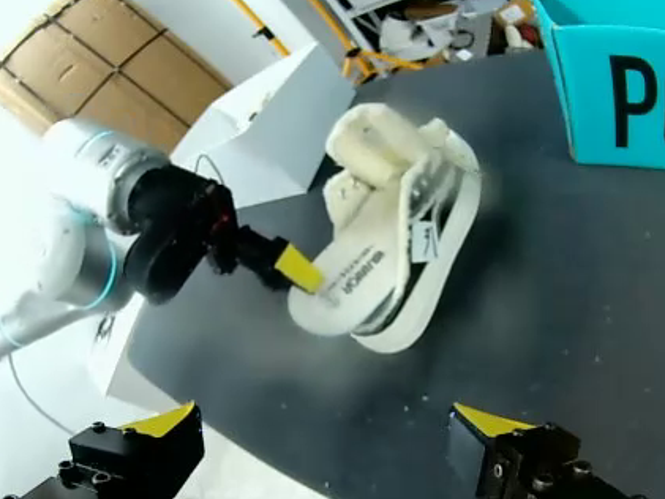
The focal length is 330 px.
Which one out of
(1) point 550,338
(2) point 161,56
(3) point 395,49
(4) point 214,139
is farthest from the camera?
(3) point 395,49

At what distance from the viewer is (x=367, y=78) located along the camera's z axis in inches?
83.88

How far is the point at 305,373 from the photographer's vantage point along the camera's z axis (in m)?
0.33

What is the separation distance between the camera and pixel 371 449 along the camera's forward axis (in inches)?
9.51

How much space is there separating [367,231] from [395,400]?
0.15m

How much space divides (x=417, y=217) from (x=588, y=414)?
0.681ft

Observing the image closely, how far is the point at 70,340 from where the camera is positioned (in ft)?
3.65

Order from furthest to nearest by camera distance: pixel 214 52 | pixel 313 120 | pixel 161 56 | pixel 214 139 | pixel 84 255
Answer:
pixel 214 52 → pixel 161 56 → pixel 214 139 → pixel 313 120 → pixel 84 255

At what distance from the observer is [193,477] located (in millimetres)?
1239

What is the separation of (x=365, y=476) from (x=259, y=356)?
0.647ft

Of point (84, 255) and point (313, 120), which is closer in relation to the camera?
point (84, 255)

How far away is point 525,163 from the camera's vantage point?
0.32 m

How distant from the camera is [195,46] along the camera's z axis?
1.45 m

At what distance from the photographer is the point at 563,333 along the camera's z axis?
0.21 metres

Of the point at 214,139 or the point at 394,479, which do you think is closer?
the point at 394,479

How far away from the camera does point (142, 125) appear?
1265 mm

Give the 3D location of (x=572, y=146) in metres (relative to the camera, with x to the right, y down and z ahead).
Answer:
(0.252, -0.119, 0.275)

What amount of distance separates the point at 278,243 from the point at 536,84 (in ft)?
1.42

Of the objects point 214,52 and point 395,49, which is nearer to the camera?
point 214,52

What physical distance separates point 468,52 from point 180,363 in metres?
1.80

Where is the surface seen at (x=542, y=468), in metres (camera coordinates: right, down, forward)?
(0.047, 0.046, 0.050)

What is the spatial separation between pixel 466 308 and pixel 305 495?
104.1 centimetres

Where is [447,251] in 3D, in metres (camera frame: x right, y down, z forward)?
(0.106, 0.000, 0.295)
